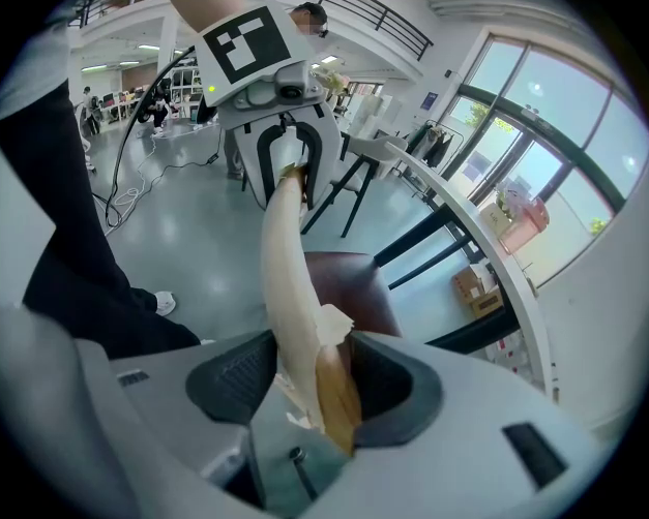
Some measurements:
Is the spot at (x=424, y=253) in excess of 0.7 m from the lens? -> Yes
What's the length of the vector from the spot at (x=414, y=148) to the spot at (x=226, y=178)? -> About 3.567 m
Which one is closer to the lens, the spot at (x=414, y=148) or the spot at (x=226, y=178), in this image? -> The spot at (x=226, y=178)
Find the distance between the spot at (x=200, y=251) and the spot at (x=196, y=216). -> About 0.310 m
